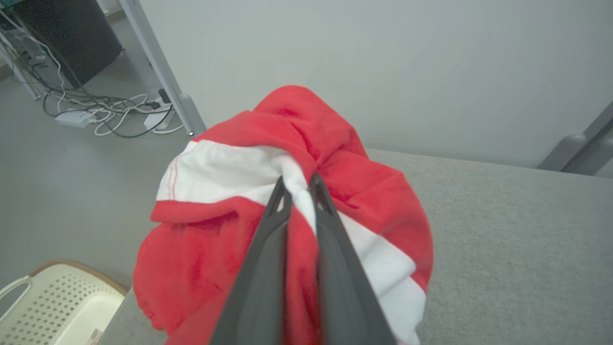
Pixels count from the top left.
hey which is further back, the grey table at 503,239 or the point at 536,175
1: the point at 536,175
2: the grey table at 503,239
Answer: 1
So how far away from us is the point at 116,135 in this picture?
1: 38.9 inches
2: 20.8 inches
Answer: 1
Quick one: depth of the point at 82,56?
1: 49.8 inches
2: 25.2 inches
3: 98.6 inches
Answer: 1
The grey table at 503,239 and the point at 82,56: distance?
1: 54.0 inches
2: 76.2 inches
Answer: 2
